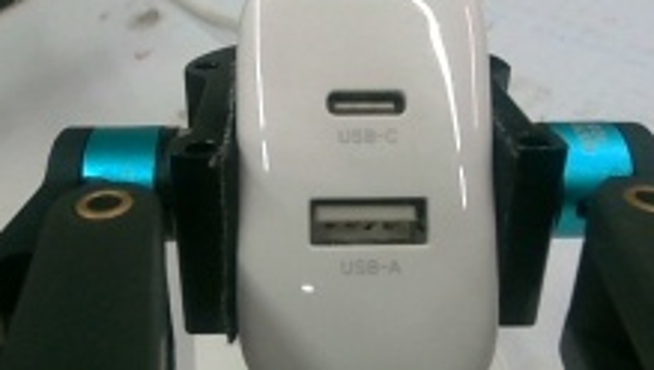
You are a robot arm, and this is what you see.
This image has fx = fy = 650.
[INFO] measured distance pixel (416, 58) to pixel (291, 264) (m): 0.033
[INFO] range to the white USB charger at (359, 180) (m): 0.087
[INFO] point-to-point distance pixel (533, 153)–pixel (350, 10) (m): 0.031
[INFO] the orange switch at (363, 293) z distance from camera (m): not in this picture
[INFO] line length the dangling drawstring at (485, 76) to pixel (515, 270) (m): no dangling drawstring in this image
